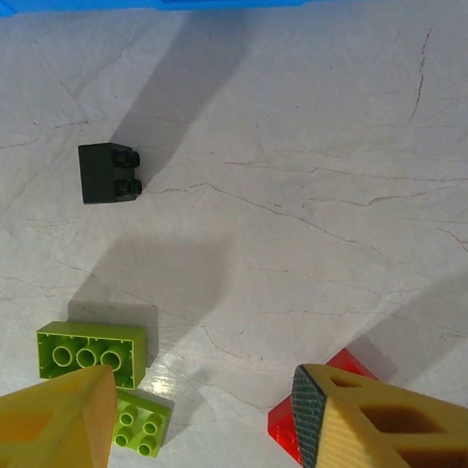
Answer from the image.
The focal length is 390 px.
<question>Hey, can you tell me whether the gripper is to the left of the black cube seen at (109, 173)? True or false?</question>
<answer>false</answer>
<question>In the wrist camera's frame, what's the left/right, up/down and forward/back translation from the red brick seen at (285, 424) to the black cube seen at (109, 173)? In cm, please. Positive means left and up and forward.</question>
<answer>(9.5, 13.9, -1.4)</answer>
